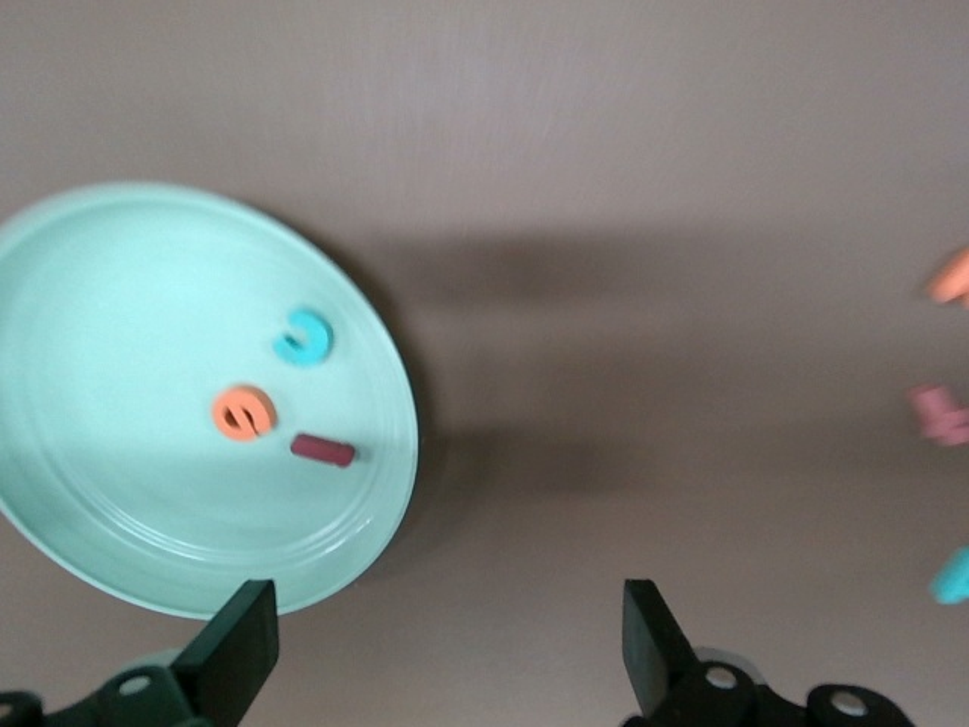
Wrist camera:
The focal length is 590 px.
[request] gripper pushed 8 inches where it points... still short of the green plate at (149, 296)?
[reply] No
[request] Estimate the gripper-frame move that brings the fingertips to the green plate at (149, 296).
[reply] 13 centimeters to the left; 9 centimeters up; 9 centimeters forward
